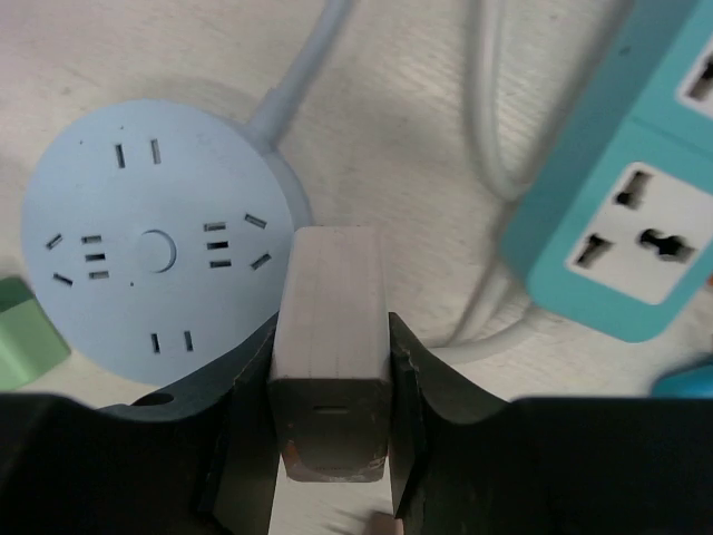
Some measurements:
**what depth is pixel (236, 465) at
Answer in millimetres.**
79 mm

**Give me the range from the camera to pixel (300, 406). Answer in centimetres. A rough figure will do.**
10 cm

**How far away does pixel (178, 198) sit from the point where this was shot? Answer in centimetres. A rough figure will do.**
15 cm

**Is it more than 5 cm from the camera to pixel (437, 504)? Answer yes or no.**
Yes

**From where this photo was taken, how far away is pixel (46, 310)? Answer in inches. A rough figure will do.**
6 in

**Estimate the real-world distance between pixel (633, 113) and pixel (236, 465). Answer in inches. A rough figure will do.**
5 in

